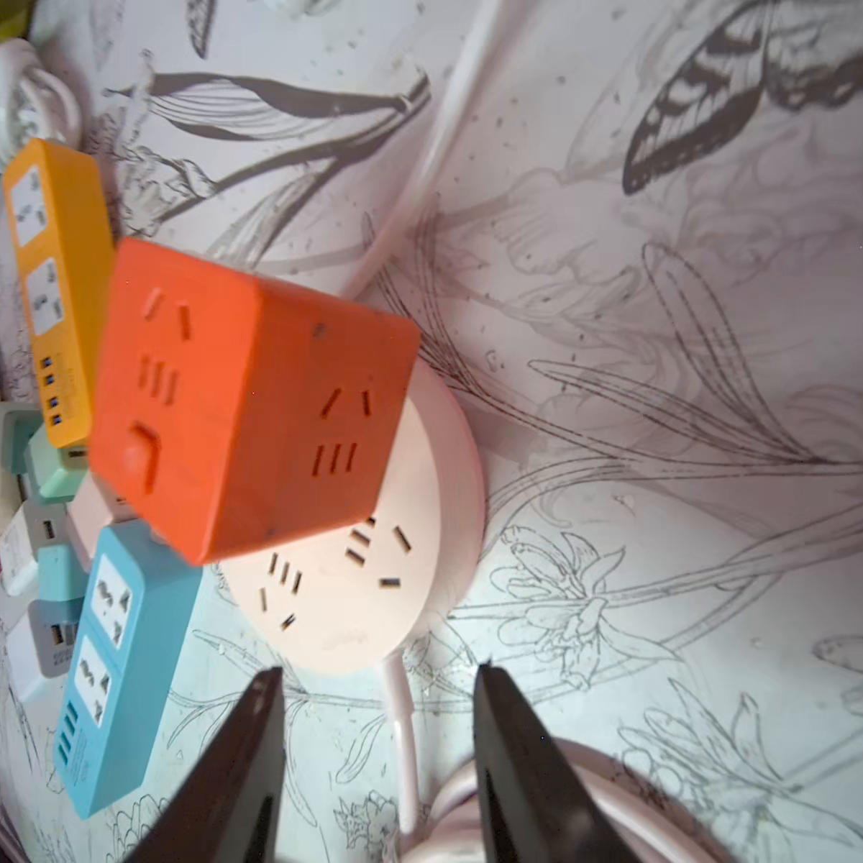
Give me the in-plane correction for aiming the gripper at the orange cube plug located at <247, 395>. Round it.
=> The alignment correction needed for the orange cube plug located at <247, 395> in the gripper's frame is 3 cm to the left and 5 cm up.
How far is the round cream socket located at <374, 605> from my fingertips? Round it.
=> From the fingertips, the distance to the round cream socket located at <374, 605> comes to 5 cm.
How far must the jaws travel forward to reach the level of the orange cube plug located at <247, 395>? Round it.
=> Only counting the approach direction, the orange cube plug located at <247, 395> is forward of the fingertip plane by 3 cm.
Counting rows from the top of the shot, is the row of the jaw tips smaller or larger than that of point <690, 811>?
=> The row number is smaller for the jaw tips.
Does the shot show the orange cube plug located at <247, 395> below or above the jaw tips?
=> The orange cube plug located at <247, 395> appears above the jaw tips in the shot.
